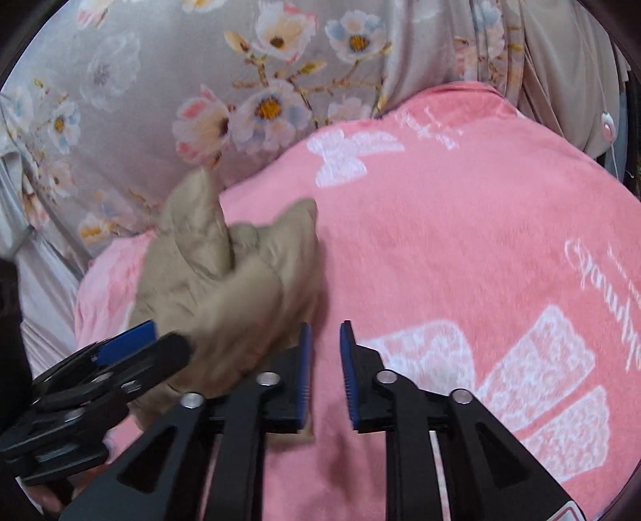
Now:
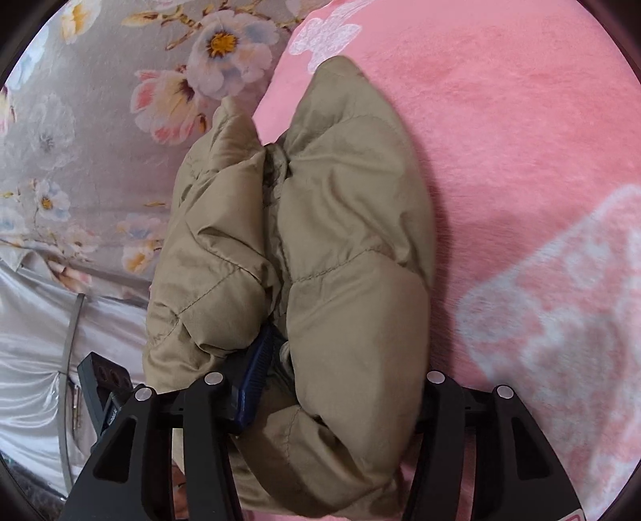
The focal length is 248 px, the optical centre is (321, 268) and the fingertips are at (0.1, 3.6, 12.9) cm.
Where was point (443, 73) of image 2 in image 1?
[391, 244]
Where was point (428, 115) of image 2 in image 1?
[372, 264]
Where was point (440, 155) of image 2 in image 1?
[367, 286]
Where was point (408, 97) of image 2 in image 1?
[368, 249]
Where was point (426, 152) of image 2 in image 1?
[362, 282]
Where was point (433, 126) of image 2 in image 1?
[371, 270]
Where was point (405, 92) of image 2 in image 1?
[368, 245]
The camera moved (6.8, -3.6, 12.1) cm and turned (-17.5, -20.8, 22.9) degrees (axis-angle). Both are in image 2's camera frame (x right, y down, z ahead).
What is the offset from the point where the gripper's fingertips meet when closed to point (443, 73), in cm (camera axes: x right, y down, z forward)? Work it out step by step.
In image 1: (391, 244)
Lens distortion: too large to triangulate
Depth by eye ~ 11.5 cm
Right of the camera ~ 8.3 cm
Down from the camera ~ -13.4 cm
From the fingertips = (right, down, depth) - fingertips = (8.3, -13.4, 11.5) - (0.1, 3.6, 12.9) = (8.2, -17.0, -1.4) cm
Would closing now pinch that exact spot? no
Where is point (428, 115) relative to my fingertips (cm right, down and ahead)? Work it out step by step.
In image 1: (372, 264)
Lens distortion: too large to triangulate
Depth by eye ~ 12.3 cm
Right of the camera ~ 6.7 cm
Down from the camera ~ -9.6 cm
From the fingertips = (right, down, depth) - fingertips = (6.7, -9.6, 12.3) - (0.1, 3.6, 12.9) = (6.6, -13.2, -0.6) cm
Would closing now pinch that exact spot? no
